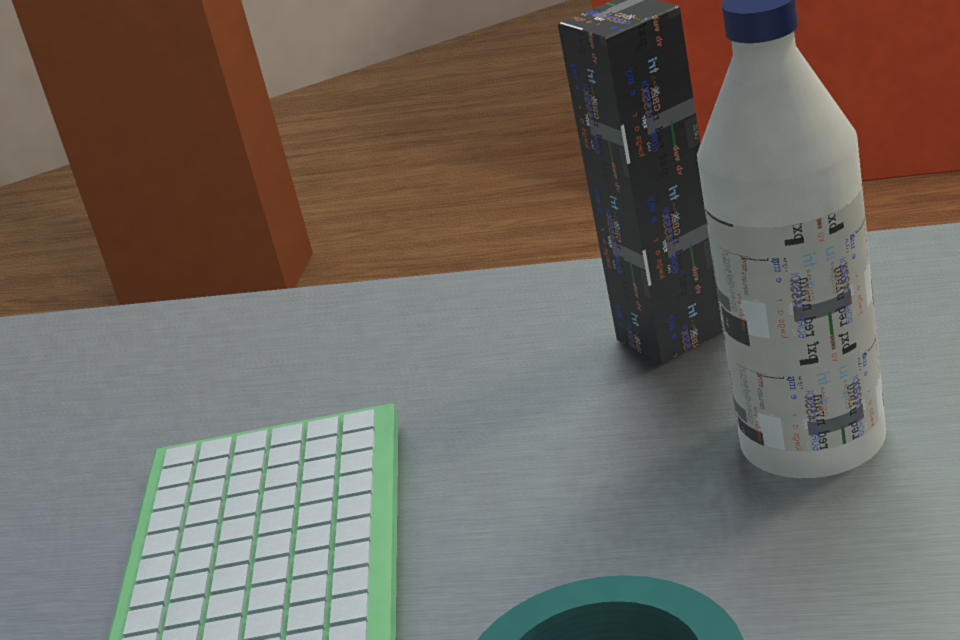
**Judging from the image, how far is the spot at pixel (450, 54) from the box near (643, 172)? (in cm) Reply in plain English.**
The estimated distance from the box near (643, 172) to the spot at pixel (450, 54) is 275.2cm.

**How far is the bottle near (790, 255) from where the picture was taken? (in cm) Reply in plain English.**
Along the camera's viewing axis, the bottle near (790, 255) is 69.5cm out.

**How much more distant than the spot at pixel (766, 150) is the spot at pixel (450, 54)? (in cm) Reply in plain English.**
The depth offset of the spot at pixel (450, 54) relative to the spot at pixel (766, 150) is 283.7cm.

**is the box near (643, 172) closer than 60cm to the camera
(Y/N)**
N.

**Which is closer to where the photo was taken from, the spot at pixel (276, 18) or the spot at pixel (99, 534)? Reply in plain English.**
Comparing the spot at pixel (276, 18) and the spot at pixel (99, 534), the smaller distance from the camera belongs to the spot at pixel (99, 534).

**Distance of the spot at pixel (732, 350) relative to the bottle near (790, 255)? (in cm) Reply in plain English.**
The distance of the bottle near (790, 255) from the spot at pixel (732, 350) is about 6.6cm.

